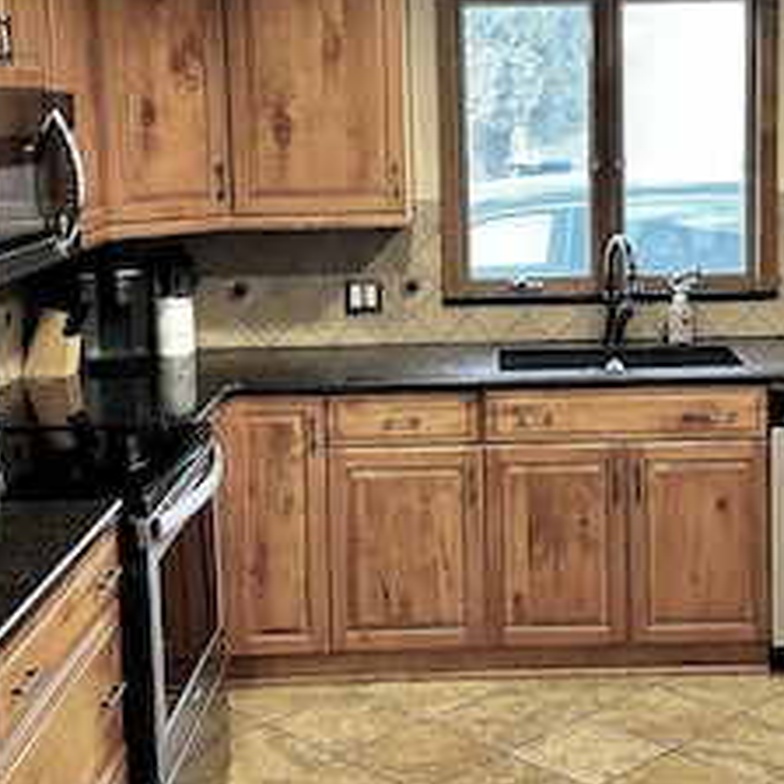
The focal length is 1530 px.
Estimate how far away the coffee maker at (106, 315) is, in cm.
468.8
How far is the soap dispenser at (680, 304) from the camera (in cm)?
485.5
